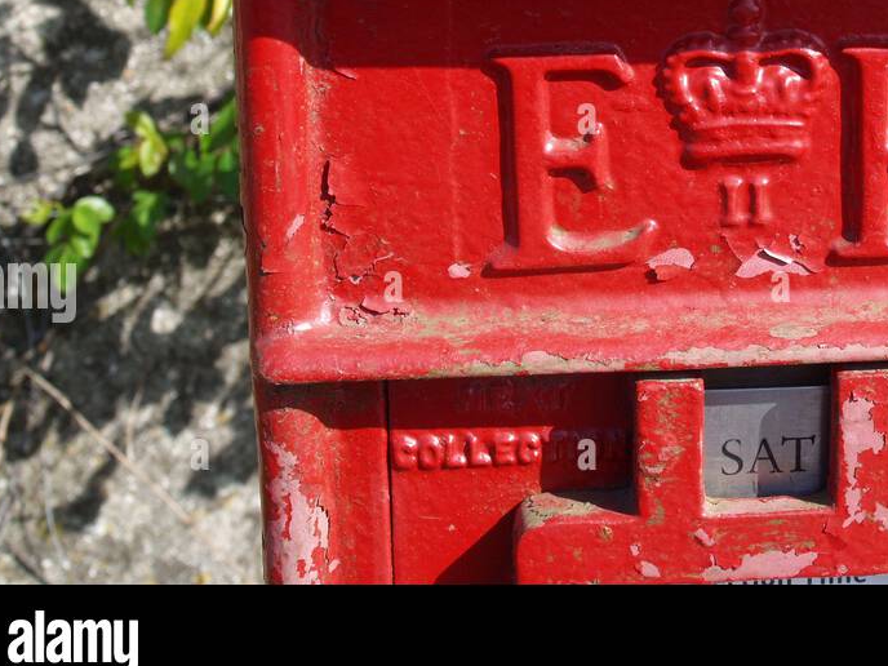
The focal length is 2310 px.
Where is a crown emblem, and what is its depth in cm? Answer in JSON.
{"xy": [744, 89], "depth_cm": 57.2}
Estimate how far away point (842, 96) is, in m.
0.579
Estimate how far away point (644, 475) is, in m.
0.583
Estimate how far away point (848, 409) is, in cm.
58.5
